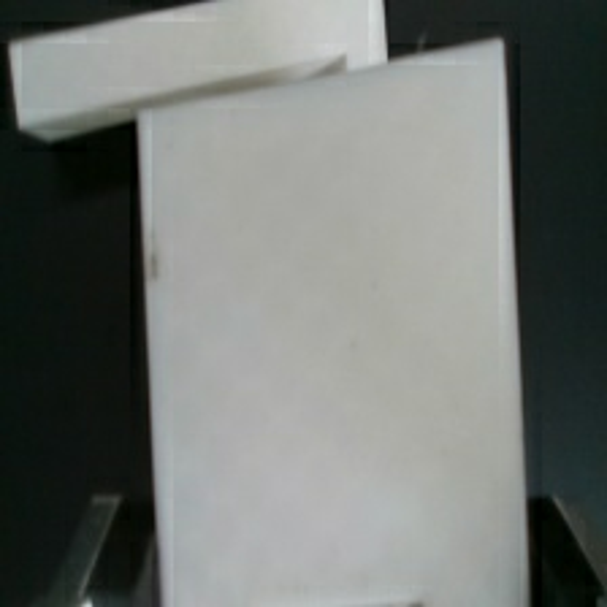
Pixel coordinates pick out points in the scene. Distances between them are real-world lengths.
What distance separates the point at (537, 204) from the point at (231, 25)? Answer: ~18.4 cm
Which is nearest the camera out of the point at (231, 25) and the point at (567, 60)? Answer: the point at (231, 25)
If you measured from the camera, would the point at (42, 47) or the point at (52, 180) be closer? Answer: the point at (42, 47)
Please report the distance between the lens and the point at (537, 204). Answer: ~25.4 cm
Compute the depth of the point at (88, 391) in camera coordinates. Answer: ~22.8 cm
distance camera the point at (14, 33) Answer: ~21.4 cm
